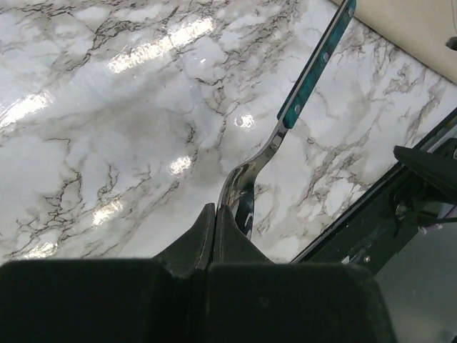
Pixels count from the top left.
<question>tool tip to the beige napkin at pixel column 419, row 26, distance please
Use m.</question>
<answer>The gap is 0.445 meters.</answer>
